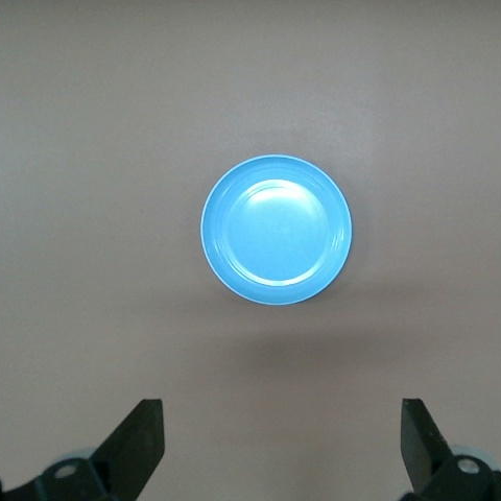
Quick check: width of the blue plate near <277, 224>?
Maybe 19.7cm.

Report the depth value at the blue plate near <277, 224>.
The blue plate near <277, 224> sits about 54.7cm away.

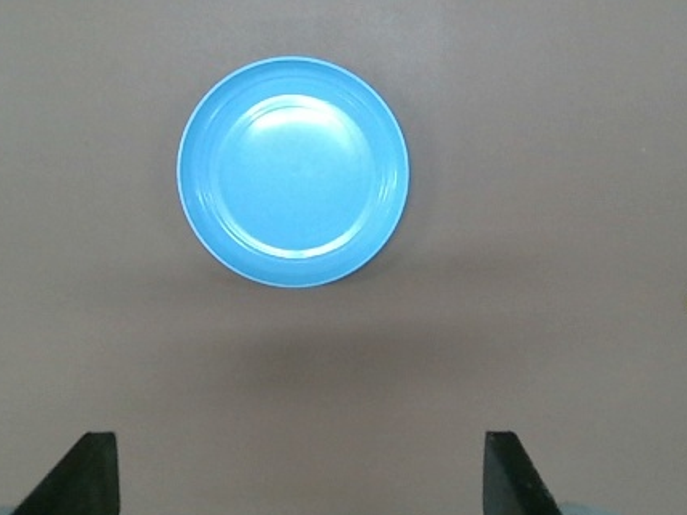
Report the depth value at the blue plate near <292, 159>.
The blue plate near <292, 159> sits about 54.7cm away.

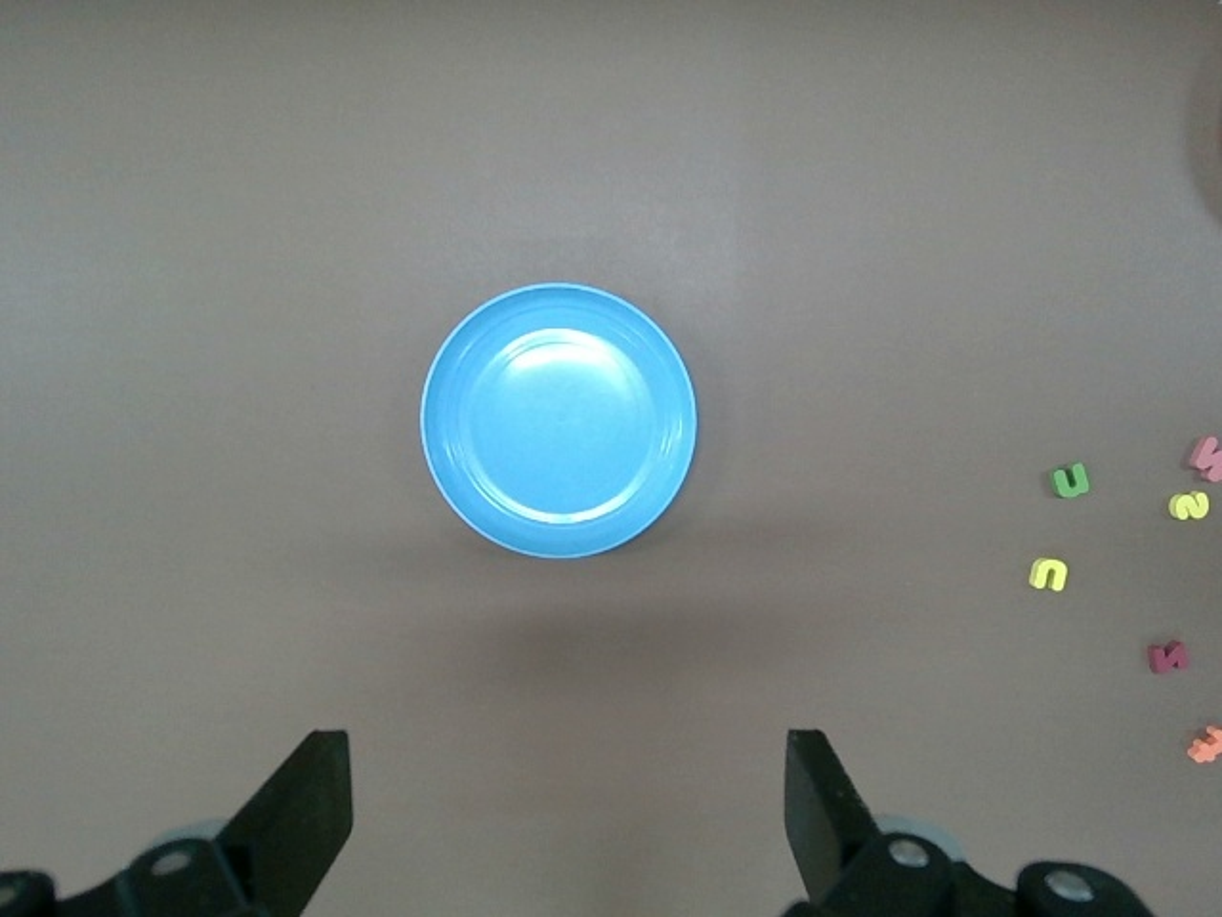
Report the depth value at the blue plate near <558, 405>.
The blue plate near <558, 405> sits about 54.7cm away.

